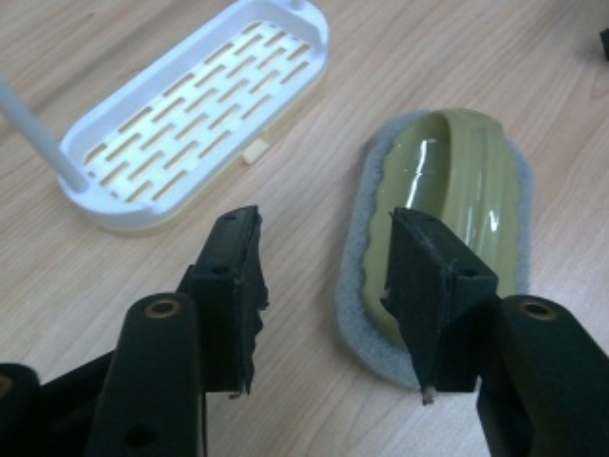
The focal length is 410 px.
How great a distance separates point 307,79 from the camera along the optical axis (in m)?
0.226

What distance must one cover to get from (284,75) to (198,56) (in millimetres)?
51

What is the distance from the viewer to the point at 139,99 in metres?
0.216

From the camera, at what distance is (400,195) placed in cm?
18.2

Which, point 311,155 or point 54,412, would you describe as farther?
point 311,155

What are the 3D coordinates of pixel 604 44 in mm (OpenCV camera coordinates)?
(172, -106, 243)

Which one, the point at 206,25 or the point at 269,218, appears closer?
the point at 269,218

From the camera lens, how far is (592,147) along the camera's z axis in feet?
0.744

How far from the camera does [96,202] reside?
7.09 inches

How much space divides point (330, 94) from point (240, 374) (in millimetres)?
193

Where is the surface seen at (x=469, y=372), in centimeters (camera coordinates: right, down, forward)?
(3.2, 2.8, 8.1)

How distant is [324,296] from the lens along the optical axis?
0.193m

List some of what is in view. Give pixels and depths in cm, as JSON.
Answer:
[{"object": "tray", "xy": [198, 115], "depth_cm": 21.8}]

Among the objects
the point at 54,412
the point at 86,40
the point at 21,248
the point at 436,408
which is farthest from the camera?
the point at 86,40

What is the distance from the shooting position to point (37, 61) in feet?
0.803

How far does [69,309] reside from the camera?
18.7cm

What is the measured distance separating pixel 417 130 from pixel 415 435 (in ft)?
0.431

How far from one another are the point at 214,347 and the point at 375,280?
0.330 ft
